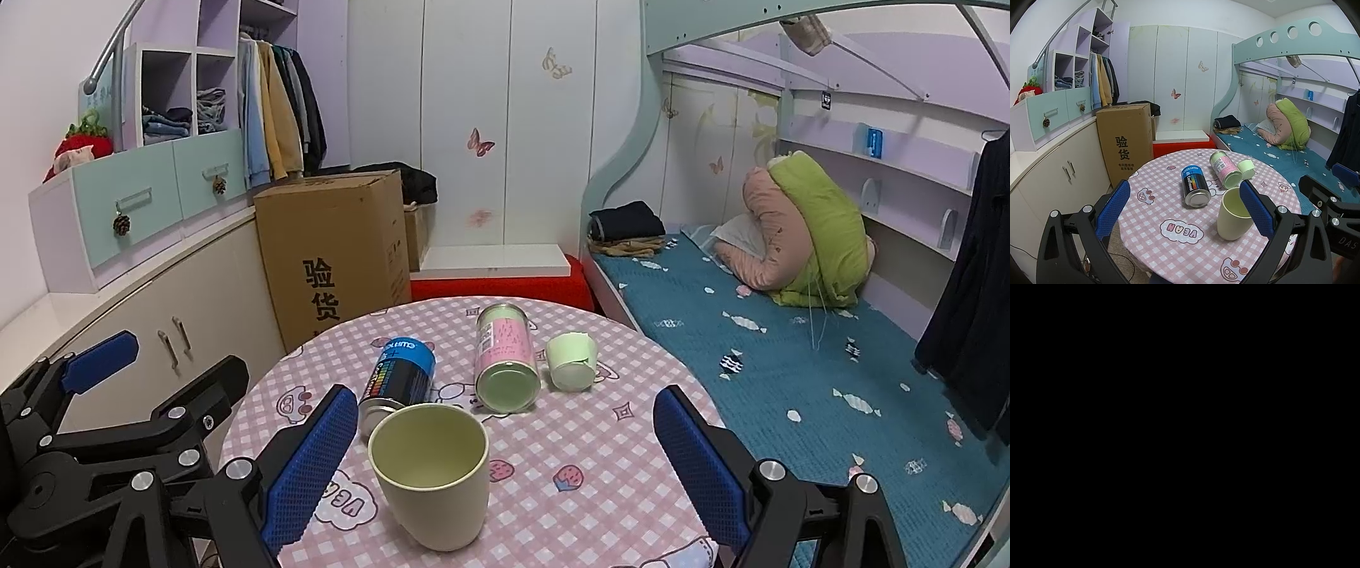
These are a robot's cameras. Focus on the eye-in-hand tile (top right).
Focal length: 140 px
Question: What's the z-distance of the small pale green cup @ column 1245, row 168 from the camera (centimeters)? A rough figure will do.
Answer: 42

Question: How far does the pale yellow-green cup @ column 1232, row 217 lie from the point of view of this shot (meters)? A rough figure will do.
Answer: 0.19

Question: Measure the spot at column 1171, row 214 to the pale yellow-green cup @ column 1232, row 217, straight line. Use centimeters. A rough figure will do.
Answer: 17

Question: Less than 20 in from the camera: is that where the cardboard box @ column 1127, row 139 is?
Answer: No

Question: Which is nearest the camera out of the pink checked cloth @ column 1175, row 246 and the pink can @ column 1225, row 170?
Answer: pink checked cloth

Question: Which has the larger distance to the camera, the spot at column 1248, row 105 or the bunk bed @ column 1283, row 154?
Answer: spot at column 1248, row 105

